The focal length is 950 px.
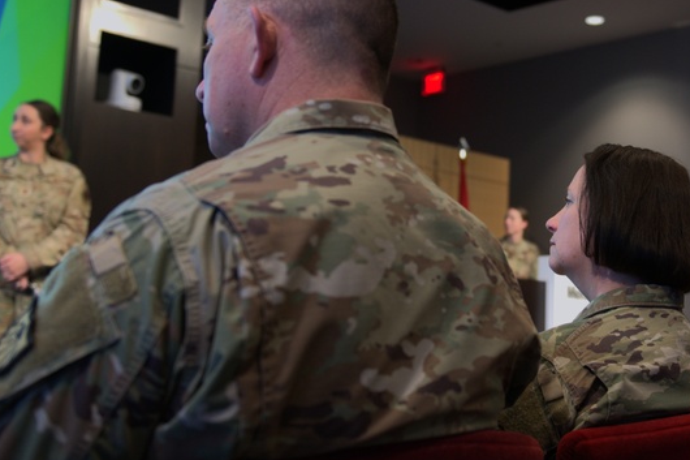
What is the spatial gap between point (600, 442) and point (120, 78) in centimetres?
409

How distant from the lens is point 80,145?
4631mm

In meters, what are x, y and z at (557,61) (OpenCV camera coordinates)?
(2.25, -1.78, 9.83)

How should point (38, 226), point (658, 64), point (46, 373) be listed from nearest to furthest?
1. point (46, 373)
2. point (38, 226)
3. point (658, 64)

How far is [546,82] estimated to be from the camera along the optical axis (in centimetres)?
990

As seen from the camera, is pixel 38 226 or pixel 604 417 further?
pixel 38 226

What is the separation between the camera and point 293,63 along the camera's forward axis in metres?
1.11

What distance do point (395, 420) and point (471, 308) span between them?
0.53ft

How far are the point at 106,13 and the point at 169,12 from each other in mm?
353

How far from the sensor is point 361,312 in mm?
880

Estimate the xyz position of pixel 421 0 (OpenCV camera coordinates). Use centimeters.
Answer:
(68, -206, 843)

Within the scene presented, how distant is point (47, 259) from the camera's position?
4244 millimetres

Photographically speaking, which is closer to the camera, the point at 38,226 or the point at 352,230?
the point at 352,230

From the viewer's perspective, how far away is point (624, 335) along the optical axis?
1429mm

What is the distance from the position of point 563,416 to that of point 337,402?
0.59 meters

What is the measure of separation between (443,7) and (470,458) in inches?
319

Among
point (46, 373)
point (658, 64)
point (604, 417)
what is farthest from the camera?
point (658, 64)

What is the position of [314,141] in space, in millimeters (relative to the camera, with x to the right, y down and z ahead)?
(-31, -93, 1003)

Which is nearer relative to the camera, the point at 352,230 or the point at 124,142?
the point at 352,230

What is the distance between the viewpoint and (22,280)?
4.17m

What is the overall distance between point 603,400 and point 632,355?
0.38 feet

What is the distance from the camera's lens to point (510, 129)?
10192 millimetres

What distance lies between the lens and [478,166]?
31.2ft
